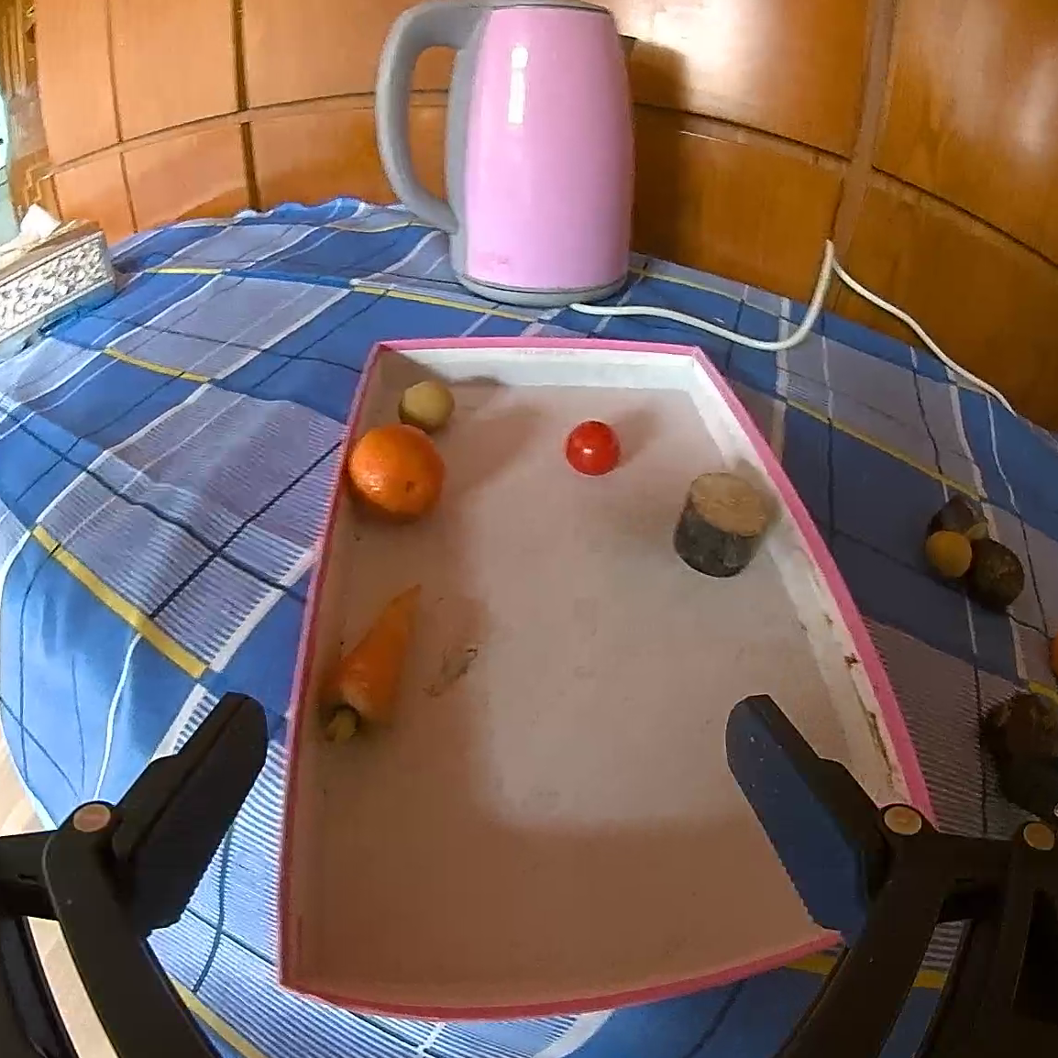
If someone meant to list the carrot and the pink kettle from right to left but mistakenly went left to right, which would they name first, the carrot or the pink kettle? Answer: The carrot
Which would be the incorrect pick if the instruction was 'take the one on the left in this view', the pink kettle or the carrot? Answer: The pink kettle
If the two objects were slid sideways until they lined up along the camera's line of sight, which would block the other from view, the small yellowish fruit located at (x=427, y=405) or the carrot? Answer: The carrot
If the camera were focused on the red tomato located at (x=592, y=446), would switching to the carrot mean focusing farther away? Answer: No
